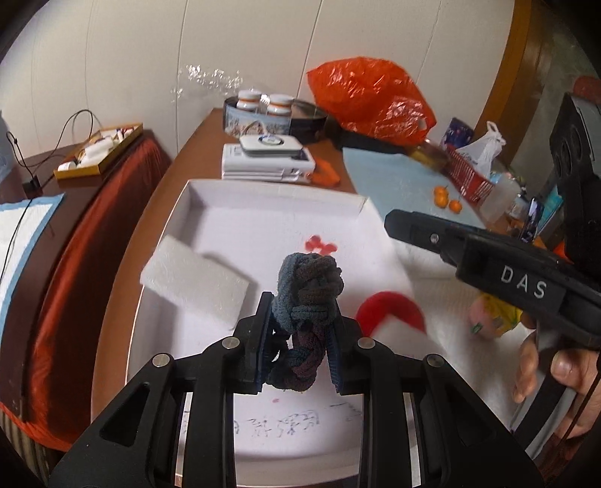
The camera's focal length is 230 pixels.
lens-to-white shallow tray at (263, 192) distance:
0.294 m
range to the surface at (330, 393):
0.169 m
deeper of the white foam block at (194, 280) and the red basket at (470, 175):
The red basket
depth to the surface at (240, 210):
0.301 m
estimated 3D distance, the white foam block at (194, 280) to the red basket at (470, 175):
0.698 m
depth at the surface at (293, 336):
0.091 m
